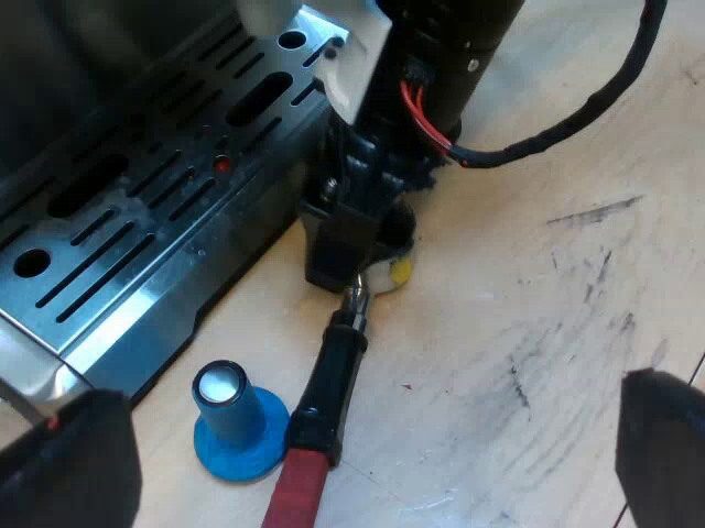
Is the blue tamper most distant from the left or right edge of the photo? Right
After a vertical flip of this frame, where would the blue tamper appear: left or right? Left
Poking the drip tray near (x=140, y=215) so it moves away from the image's vertical centre line: left or right side? Right
